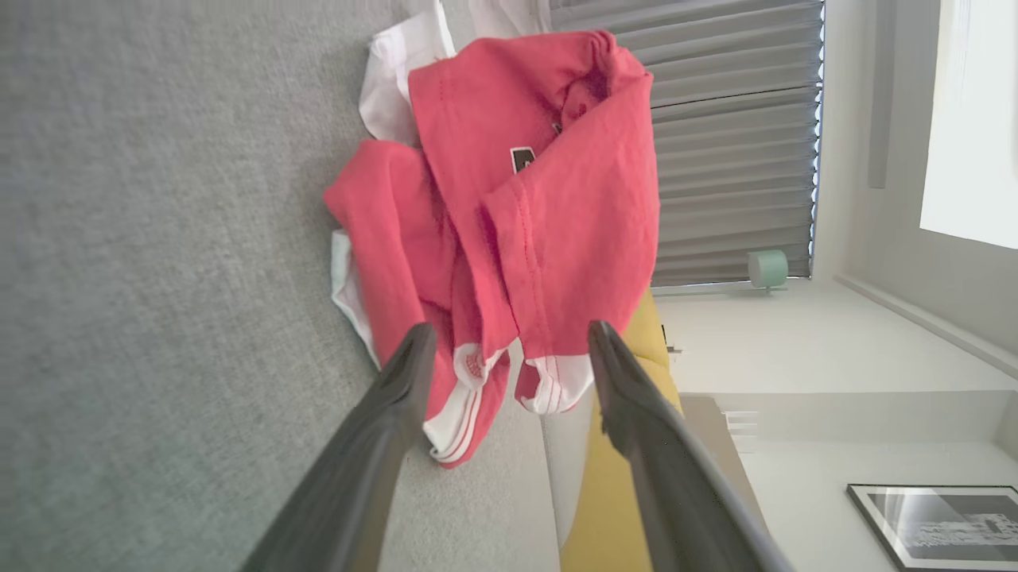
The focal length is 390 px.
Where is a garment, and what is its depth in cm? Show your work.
Pixel: (499, 219)
Edge pixels: (363, 304), (654, 158)
Apparent span = √((654 − 363)² + (304 − 158)²) = 326 px
Actual span ≈ 13.4 cm
Distance = focal length × actual span ÷ apparent span = 390 × 13.4 ÷ 326 = 16.0 cm
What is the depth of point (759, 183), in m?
3.184
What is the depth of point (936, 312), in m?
2.246
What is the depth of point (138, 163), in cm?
9.9
